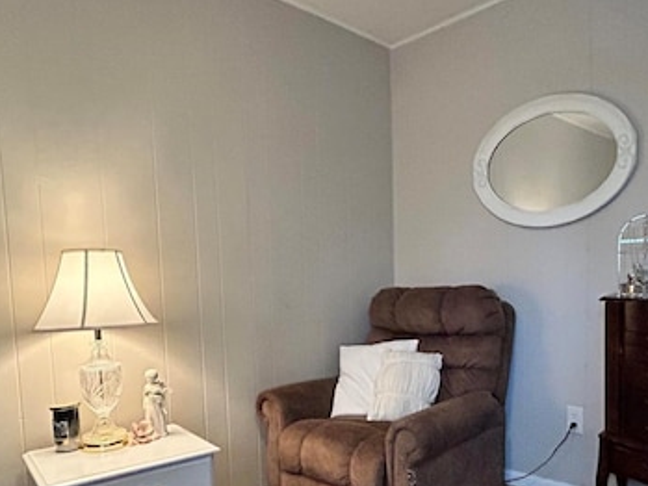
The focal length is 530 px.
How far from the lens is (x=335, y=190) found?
285 centimetres

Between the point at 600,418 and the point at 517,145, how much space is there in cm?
133

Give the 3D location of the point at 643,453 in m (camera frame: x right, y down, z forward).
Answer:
(1.15, 0.75, 1.68)

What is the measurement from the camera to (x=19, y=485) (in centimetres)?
184

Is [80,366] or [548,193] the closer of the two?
[80,366]

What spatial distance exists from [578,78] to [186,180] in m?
1.74

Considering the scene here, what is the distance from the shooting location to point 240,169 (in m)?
2.50

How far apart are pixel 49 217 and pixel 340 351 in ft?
4.36

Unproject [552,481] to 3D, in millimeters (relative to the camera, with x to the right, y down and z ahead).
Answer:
(1082, 1128, 2250)

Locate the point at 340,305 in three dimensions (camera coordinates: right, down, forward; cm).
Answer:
(10, 34, 281)

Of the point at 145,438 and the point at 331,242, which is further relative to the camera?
the point at 331,242

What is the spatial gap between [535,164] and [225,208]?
4.71ft

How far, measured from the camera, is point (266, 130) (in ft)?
8.58

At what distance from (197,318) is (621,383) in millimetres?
1711

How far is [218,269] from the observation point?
7.81 ft

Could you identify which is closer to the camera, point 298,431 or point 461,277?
point 298,431

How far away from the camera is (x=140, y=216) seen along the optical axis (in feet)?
7.20

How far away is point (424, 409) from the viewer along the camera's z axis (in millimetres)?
2042

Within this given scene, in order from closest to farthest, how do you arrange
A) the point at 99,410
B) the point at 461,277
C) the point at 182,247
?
the point at 99,410
the point at 182,247
the point at 461,277

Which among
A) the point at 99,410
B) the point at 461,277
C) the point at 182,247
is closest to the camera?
the point at 99,410

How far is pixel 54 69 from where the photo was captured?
2.07 metres

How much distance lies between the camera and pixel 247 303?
2.46 meters

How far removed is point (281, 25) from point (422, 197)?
3.57 ft
